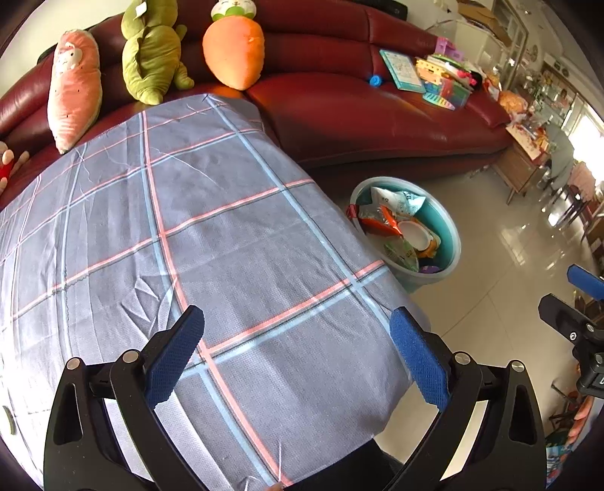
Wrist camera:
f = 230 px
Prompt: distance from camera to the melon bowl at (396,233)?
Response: I don't see any melon bowl in this image.

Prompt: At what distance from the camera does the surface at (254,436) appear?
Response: That's 15 cm.

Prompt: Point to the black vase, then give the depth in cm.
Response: The camera can't see the black vase from here.

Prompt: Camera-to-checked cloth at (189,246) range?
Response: Around 24 cm.

